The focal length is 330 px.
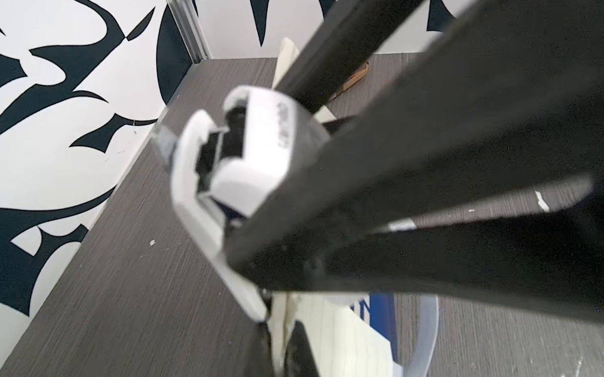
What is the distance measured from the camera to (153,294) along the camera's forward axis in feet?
1.266

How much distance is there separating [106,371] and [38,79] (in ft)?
1.102

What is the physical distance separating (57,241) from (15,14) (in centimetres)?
27.0

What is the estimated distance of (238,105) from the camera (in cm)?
6.1

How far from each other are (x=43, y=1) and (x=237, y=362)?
46.8 centimetres

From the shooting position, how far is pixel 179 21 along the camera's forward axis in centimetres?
63.0

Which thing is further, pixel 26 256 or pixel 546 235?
pixel 26 256

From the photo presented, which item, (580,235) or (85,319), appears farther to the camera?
(85,319)

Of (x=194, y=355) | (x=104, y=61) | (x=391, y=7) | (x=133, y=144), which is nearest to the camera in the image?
(x=391, y=7)

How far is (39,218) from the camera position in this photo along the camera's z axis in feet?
1.304

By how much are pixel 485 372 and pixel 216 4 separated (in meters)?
0.666

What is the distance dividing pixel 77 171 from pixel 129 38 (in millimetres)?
227

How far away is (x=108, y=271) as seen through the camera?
41.1cm

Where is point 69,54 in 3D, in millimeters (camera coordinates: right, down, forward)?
(-322, -173, 416)

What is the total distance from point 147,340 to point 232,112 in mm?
372

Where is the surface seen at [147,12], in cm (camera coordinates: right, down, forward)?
(-27.8, -29.8, 54.7)

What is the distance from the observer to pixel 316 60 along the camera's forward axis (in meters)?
0.063

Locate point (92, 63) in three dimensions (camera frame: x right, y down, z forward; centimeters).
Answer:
(-31.3, -17.5, 45.3)

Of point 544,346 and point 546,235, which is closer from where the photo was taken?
point 546,235

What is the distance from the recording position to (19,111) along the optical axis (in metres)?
0.364

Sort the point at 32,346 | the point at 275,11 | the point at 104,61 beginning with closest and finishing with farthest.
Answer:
the point at 32,346 → the point at 104,61 → the point at 275,11

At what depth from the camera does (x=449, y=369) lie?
313 mm

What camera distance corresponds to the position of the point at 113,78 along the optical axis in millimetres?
491
